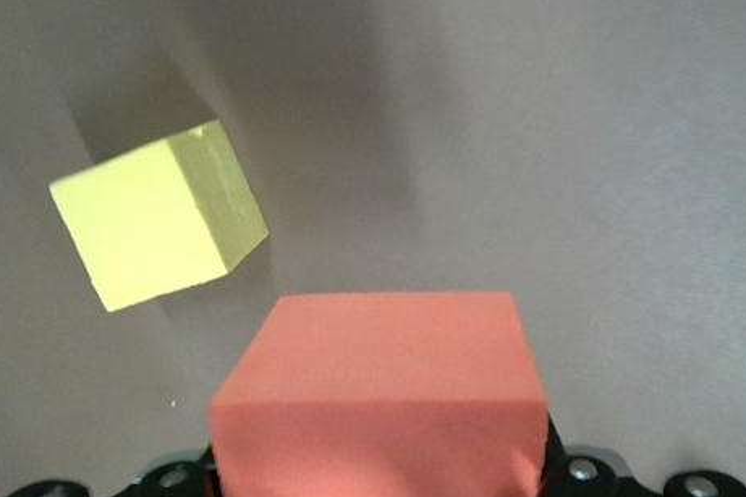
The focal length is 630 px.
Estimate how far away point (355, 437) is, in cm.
10.6
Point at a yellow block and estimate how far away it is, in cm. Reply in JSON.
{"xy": [157, 216], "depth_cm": 26.0}
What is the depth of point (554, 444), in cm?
12.3
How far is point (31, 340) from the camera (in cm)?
35.4
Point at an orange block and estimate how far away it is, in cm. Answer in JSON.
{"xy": [376, 426], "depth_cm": 10.6}
